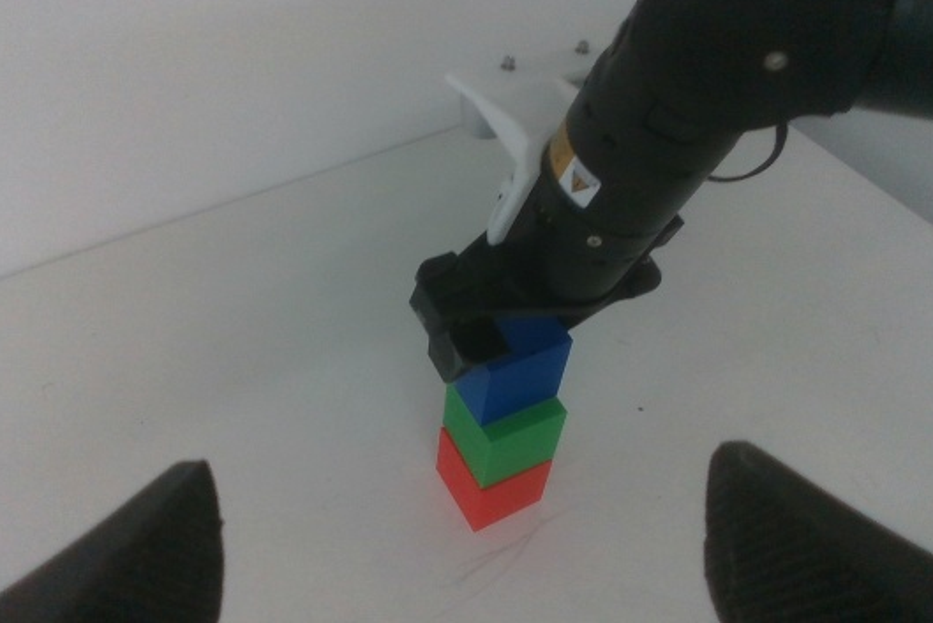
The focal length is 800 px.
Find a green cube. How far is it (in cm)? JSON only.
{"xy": [508, 445], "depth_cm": 43.6}
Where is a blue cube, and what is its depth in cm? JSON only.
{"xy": [517, 382], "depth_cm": 41.2}
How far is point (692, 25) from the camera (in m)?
0.232
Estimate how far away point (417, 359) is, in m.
0.609
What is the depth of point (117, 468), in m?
0.534
